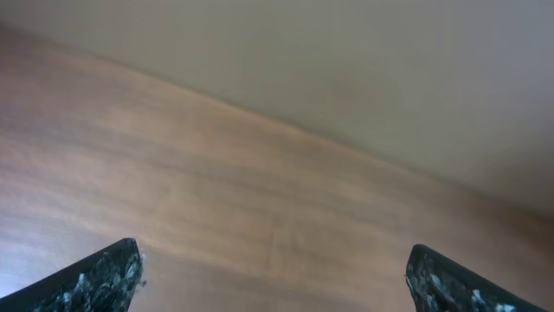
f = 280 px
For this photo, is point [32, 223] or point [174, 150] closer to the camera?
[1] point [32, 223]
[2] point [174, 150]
1
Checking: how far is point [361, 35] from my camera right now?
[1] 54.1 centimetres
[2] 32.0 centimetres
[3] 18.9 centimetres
1
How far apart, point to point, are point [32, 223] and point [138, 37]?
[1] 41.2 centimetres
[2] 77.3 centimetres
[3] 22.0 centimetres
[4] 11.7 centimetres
1
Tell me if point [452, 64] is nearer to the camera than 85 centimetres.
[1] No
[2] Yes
2
